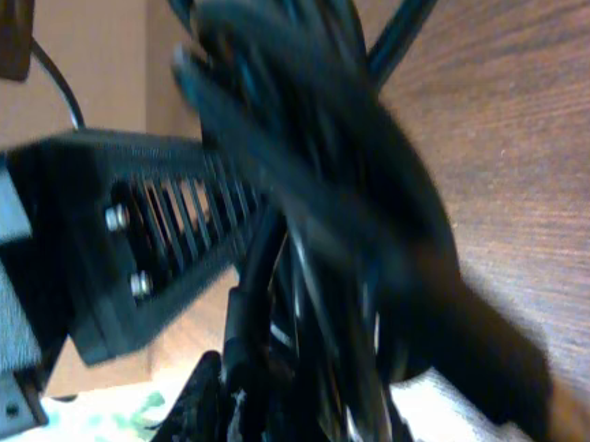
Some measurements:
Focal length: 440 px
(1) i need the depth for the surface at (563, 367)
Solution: 7.3 in
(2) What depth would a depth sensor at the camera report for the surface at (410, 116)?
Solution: 9.9 in
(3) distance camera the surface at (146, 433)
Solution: 96.5 in
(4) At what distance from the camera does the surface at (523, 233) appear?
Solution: 7.8 in
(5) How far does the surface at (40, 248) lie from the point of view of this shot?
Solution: 4.0 in
